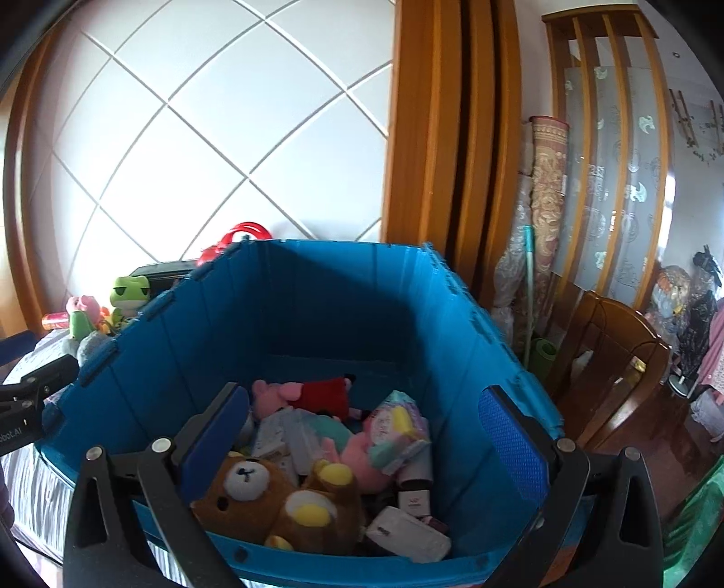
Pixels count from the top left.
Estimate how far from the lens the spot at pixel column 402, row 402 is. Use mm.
Approximately 330 mm.
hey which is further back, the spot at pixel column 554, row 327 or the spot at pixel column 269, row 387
The spot at pixel column 554, row 327.
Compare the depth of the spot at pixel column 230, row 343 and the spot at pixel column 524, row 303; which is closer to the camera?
The spot at pixel column 230, row 343.
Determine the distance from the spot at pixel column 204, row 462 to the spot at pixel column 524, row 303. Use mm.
Approximately 1243 mm.
